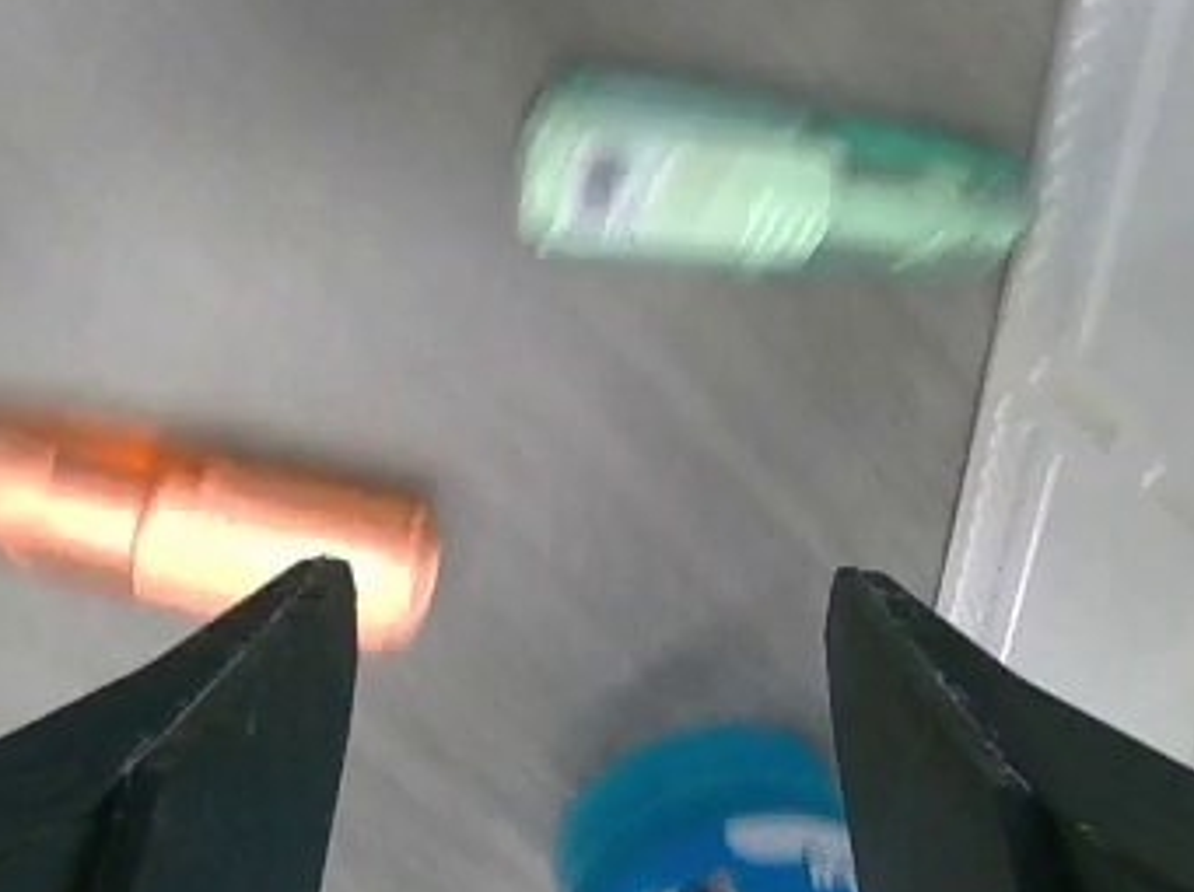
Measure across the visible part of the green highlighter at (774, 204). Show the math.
Physical span ≈ 2.7 cm
Endpoints: (769, 270), (782, 102)
Span in pixels = √((782 − 769)² + (270 − 102)²) = 169 px
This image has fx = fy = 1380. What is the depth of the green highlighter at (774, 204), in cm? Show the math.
Distance from the camera = focal length × physical span ÷ span in pixels = 1380 × 2.7 ÷ 169 = 22.0 cm
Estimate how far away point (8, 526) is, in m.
0.212
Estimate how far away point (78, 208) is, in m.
0.203
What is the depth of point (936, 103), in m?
0.225
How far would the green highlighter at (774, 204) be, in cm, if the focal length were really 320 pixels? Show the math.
Distance from the camera = focal length × physical span ÷ span in pixels = 320 × 2.7 ÷ 169 = 5.1 cm
